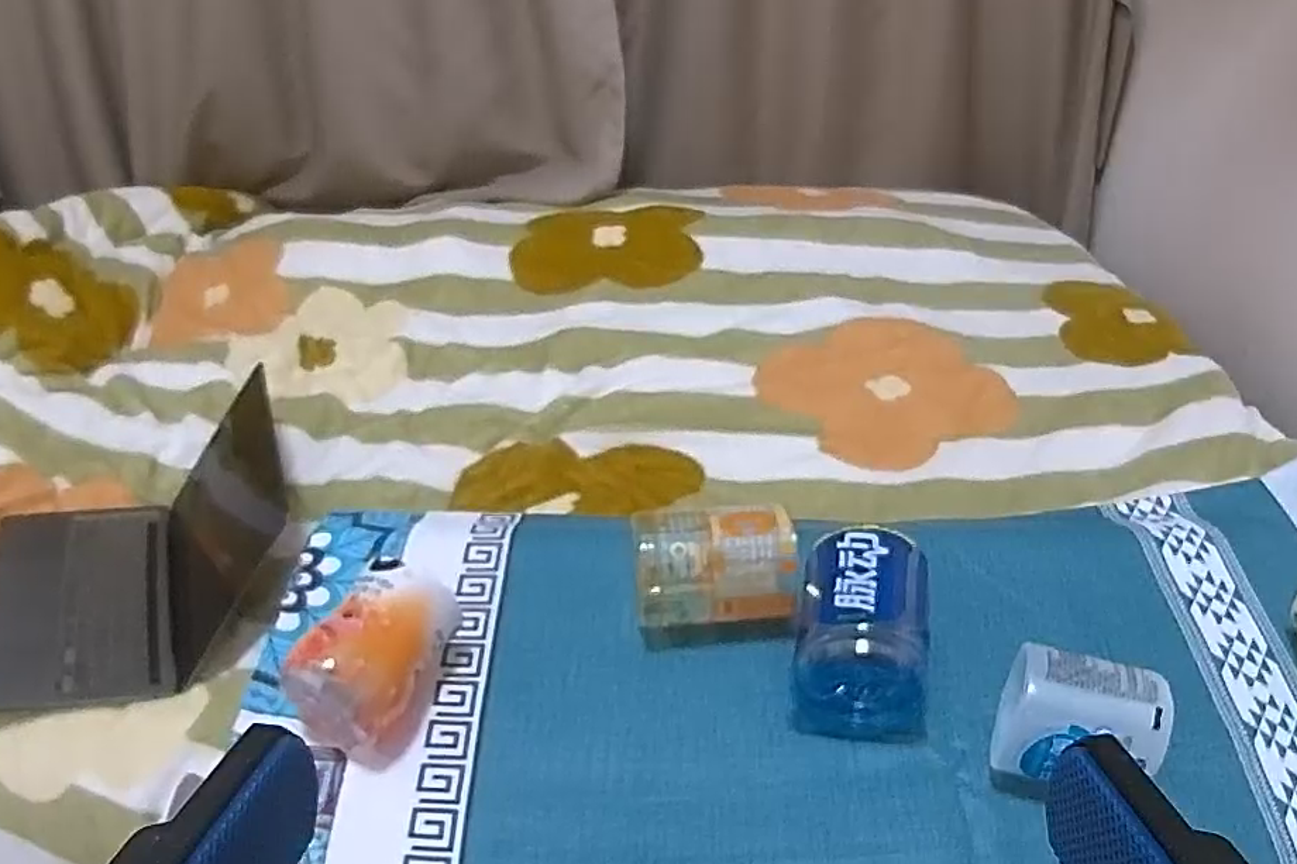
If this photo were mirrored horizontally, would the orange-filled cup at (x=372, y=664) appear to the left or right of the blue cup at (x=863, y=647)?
right

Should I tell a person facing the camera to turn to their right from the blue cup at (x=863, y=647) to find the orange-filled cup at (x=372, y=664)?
yes

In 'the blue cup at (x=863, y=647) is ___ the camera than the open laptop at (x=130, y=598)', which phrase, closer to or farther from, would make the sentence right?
closer to

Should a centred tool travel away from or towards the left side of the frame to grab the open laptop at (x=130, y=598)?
towards

